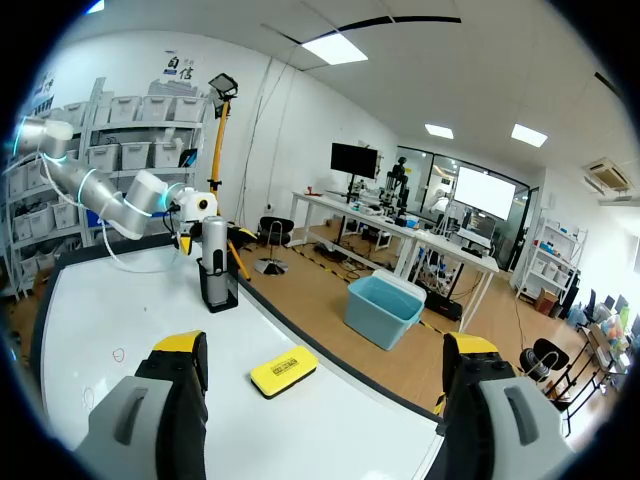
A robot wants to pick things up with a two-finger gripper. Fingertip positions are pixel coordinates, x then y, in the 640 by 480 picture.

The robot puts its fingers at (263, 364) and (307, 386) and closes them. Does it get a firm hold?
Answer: Yes

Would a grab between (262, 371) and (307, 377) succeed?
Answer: No

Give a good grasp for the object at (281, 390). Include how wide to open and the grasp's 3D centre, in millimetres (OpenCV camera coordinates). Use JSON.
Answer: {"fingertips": [[278, 353], [313, 385]], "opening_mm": 86, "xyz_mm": [-50, 206, 302]}

